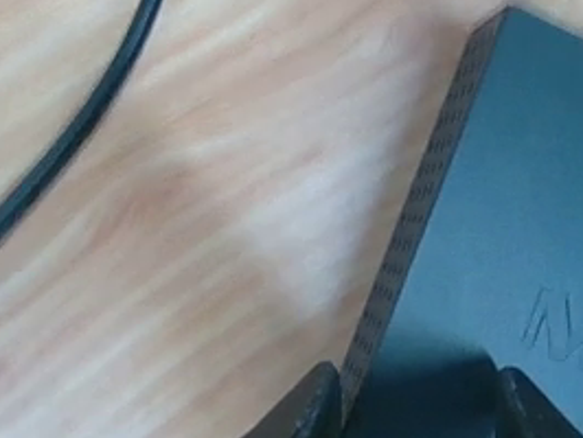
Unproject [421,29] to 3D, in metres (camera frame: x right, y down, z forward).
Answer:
(0.026, -0.038, 0.171)

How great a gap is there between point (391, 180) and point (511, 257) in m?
0.034

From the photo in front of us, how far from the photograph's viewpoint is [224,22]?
168mm

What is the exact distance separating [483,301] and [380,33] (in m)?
0.059

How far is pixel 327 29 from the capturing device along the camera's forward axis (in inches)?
6.67

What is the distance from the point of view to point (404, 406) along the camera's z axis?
14.4 cm

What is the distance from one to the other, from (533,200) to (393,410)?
0.044 metres

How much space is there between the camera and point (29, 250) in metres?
0.166

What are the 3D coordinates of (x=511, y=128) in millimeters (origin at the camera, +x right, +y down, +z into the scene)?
(38, -16, 145)

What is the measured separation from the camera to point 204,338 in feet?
0.551

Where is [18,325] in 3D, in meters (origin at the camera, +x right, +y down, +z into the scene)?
(-0.050, 0.020, 0.165)

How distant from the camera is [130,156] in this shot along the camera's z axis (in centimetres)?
16.7

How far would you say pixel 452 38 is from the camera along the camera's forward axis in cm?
17.1

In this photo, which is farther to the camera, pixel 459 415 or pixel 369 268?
pixel 369 268

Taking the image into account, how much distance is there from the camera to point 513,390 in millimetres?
129

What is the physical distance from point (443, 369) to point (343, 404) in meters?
0.022

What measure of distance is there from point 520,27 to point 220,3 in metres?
0.057

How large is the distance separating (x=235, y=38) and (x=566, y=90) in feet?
0.207

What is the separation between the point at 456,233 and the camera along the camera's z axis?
14.4cm
